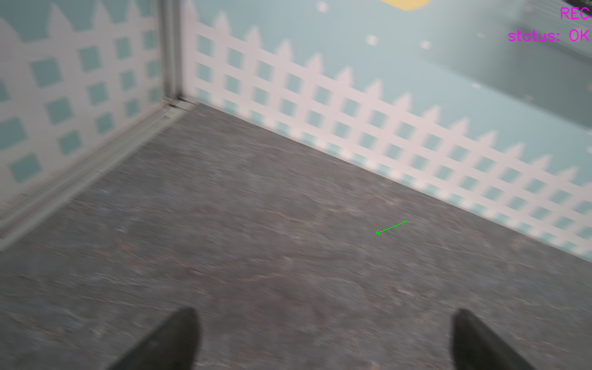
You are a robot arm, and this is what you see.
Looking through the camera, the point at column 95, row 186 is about 34.5cm away.
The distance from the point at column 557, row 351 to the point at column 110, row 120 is 77.2cm.
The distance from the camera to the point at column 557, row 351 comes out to 33.4cm.
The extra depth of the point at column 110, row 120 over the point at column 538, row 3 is 12.4cm.
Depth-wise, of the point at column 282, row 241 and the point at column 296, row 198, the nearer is the point at column 282, row 241.
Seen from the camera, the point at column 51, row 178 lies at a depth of 39.3cm.
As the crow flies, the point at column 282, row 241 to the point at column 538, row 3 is 49.8cm.
